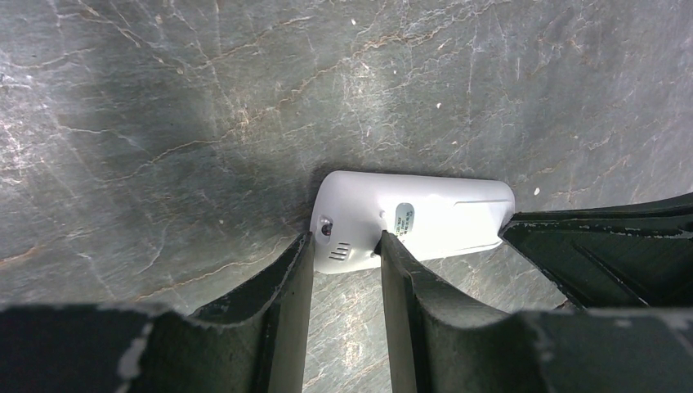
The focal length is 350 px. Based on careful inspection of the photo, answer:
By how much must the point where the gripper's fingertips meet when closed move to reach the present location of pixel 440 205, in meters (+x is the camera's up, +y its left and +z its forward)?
(0.015, -0.045, 0.022)

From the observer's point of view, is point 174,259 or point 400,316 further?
point 174,259

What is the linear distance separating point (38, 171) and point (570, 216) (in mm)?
225

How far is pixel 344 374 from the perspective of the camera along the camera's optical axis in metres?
0.206

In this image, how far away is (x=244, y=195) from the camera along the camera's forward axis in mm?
135

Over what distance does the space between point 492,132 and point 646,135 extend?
0.263 metres

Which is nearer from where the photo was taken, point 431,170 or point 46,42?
point 46,42

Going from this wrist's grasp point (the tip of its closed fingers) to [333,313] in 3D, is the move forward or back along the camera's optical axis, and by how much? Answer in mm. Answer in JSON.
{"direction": "forward", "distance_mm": 35}

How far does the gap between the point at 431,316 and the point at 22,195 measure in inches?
4.51

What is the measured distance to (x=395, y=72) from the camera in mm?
156

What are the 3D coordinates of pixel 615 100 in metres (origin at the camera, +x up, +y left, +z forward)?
(0.080, -0.220, 0.290)

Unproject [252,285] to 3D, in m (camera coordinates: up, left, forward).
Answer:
(-0.023, 0.026, 0.091)

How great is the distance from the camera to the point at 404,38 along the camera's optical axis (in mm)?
152

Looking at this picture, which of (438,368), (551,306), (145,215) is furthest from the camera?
(551,306)

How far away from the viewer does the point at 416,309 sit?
78 mm

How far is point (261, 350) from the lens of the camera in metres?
0.066

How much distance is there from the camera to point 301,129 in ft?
0.458

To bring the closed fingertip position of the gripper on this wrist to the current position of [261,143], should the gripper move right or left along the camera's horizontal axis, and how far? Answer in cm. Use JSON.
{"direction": "left", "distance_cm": 3.2}

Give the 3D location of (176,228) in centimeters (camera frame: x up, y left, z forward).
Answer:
(-1.1, 6.3, 12.5)

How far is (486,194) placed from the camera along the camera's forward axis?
19.5 centimetres

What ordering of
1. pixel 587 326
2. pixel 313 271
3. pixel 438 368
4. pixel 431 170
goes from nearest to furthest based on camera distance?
pixel 587 326 → pixel 438 368 → pixel 313 271 → pixel 431 170

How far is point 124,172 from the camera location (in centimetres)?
11.0

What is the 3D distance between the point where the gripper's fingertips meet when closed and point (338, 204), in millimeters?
18

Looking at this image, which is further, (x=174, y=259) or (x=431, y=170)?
(x=431, y=170)

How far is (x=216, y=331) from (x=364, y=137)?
0.409 feet

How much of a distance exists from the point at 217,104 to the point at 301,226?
6.2 centimetres

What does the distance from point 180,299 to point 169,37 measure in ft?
0.304
